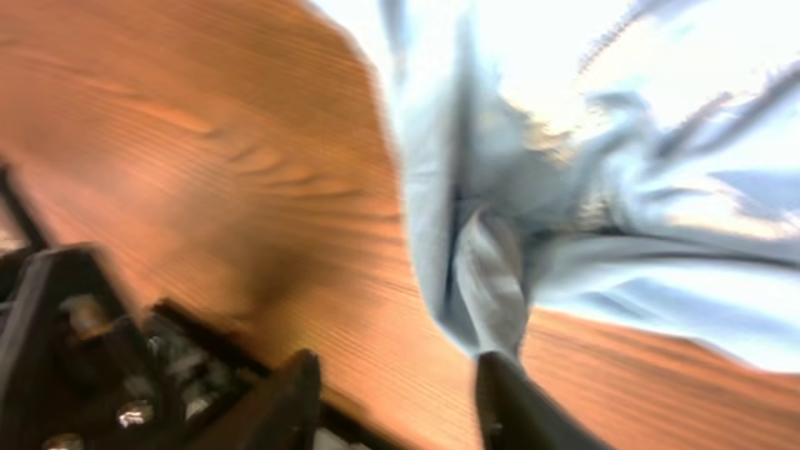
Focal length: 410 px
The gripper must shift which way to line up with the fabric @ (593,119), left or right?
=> right
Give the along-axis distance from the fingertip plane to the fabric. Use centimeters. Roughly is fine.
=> around 14 centimetres
